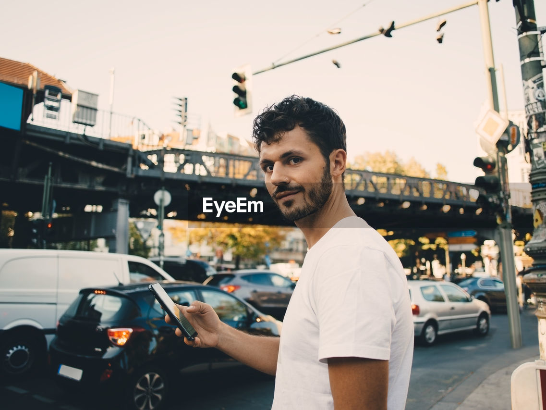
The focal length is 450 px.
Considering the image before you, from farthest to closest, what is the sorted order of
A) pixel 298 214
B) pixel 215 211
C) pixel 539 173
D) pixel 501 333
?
pixel 215 211 > pixel 501 333 > pixel 539 173 > pixel 298 214

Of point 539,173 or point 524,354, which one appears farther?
point 524,354

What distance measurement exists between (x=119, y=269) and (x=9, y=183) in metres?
10.6

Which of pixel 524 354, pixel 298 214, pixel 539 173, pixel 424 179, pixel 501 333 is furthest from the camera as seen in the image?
pixel 424 179

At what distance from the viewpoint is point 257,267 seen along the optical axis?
50.8 meters

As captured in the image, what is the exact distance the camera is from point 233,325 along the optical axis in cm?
678

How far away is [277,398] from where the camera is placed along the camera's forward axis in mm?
1377

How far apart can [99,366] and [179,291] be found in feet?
4.99

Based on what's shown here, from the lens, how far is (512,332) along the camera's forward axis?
1008 cm

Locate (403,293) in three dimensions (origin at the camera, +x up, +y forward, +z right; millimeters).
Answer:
(-244, 1233, 358)

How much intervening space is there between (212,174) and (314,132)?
2135 centimetres

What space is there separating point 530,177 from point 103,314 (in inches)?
207

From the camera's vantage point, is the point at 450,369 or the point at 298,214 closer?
the point at 298,214

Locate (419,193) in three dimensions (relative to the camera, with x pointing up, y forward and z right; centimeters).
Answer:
(75, 3032, 995)

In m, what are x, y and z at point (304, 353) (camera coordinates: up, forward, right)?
(-0.42, 1.28, 0.09)

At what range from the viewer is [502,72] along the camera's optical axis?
2561 centimetres

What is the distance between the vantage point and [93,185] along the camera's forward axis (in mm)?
18735

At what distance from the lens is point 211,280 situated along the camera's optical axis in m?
13.7

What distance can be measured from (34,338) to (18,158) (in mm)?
10959

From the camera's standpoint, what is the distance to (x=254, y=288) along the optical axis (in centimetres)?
1361

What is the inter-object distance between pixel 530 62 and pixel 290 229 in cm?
4687

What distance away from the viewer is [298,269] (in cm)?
4122

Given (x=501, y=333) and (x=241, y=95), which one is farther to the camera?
(x=501, y=333)
